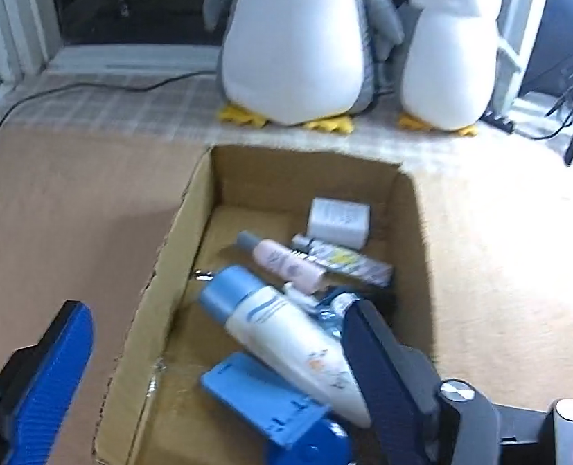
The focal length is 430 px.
Given point x=270, y=115 and the cardboard box located at x=417, y=262, the farther one from the lens is point x=270, y=115.
The distance from point x=474, y=123 to the cardboard box located at x=417, y=262 is 0.327 m.
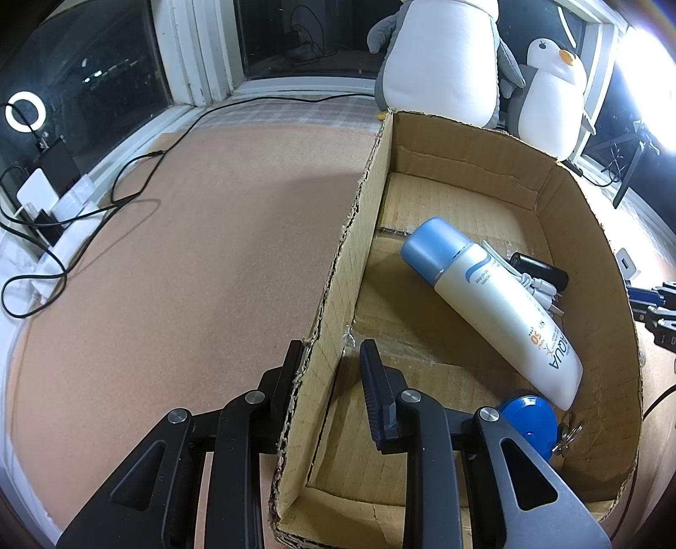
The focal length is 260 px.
Given the tan-covered bench located at x=190, y=253 and the white sunscreen bottle located at x=502, y=304, the farther one from the lens is the tan-covered bench.
The distance from the black cylinder located at x=539, y=270 to the white sunscreen bottle located at x=502, y=304 is 0.066 m.
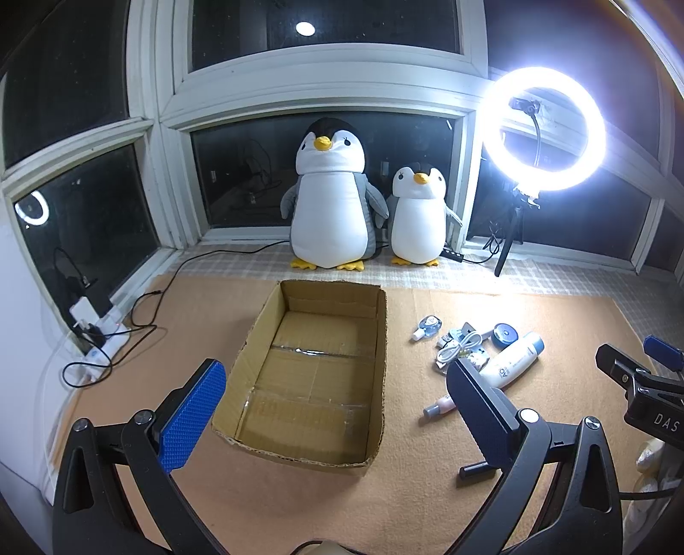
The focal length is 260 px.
Given the empty cardboard box located at x=364, y=379 and the small pink bottle located at x=440, y=405, the farther one from the lens is the empty cardboard box.
The distance from point x=326, y=496 to the white AQUA bottle located at x=515, y=361 is 0.307 m.
